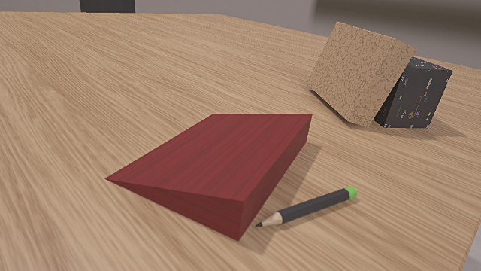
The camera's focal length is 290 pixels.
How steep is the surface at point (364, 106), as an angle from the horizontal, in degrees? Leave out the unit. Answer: 90
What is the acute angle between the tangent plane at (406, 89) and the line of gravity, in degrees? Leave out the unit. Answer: 0
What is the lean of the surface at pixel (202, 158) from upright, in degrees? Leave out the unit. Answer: 74
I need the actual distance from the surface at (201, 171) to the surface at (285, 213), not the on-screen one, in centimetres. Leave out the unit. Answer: 6.4
